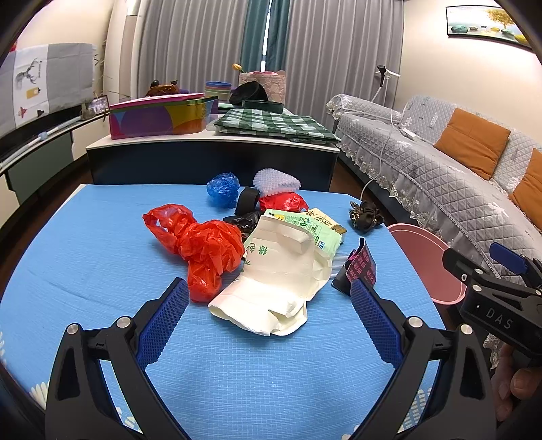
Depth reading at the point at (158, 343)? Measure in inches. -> Approx. 2.7in
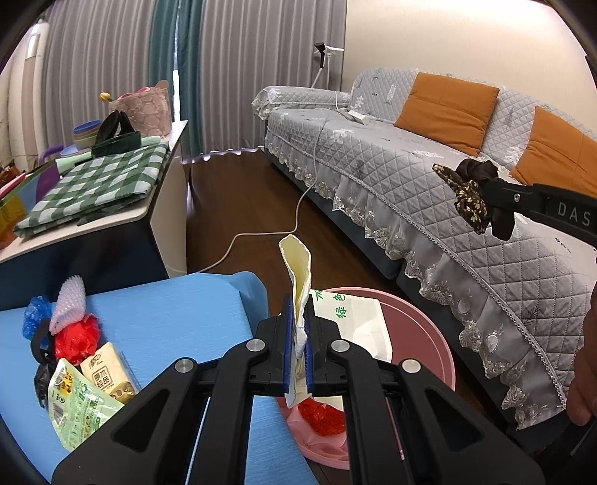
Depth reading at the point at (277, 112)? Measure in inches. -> Approx. 48.7in
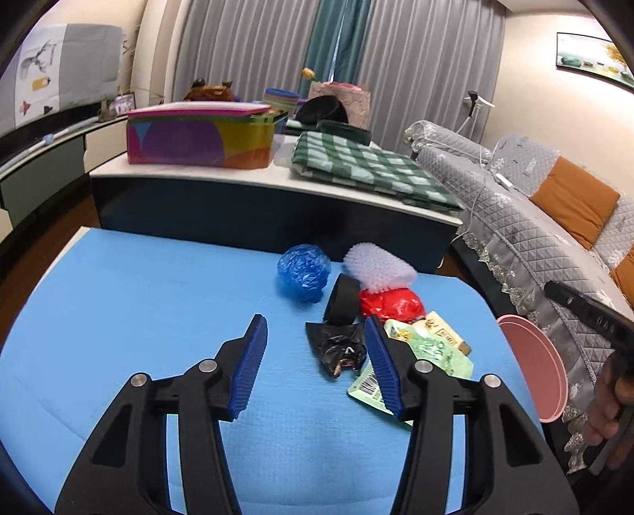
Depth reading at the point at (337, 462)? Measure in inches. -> Approx. 5.6in
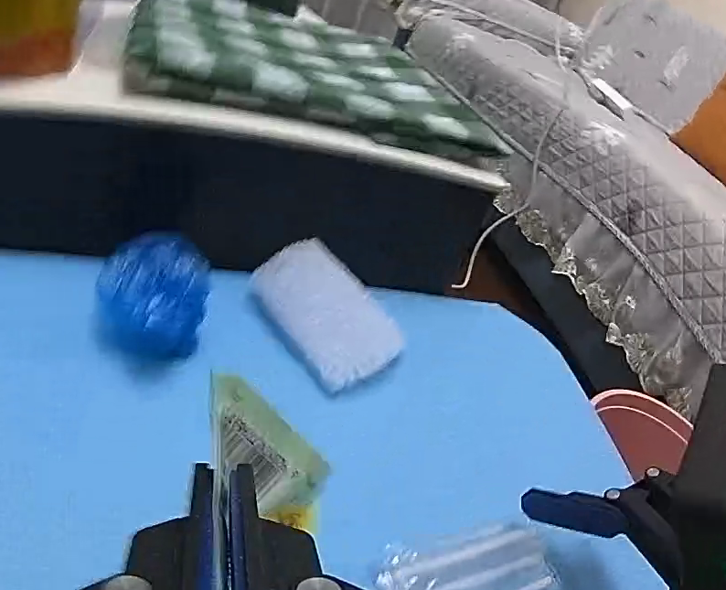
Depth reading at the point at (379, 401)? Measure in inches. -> Approx. 12.5in
